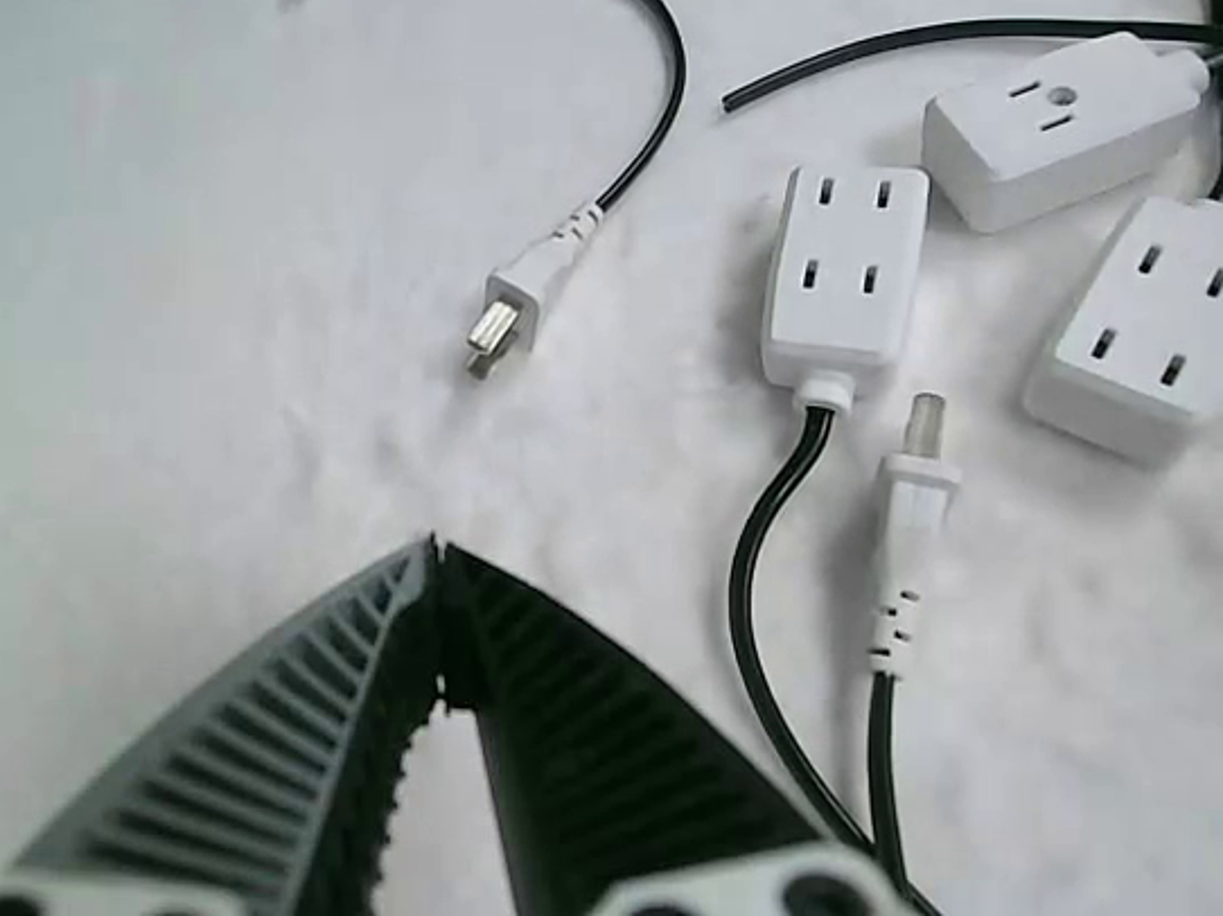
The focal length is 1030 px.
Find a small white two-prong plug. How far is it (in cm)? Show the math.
Position in the image: (919, 486)
Edge pixels: (868, 658), (942, 397)
Span in pixels = sqrt((942 - 868)^2 + (658 - 397)^2) = 271 px
Physical span ≈ 4.5 cm
Depth = focal length * physical span / span in pixels = 1030 * 4.5 / 271 = 17.1 cm
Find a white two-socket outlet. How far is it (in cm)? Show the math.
Position in the image: (1025, 143)
Edge pixels: (1042, 58), (1094, 193)
Span in pixels = sqrt((1094 - 1042)^2 + (193 - 58)^2) = 145 px
Physical span ≈ 2.7 cm
Depth = focal length * physical span / span in pixels = 1030 * 2.7 / 145 = 19.2 cm
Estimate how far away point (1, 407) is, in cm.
24.0
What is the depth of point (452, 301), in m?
0.224
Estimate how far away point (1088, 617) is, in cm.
16.4
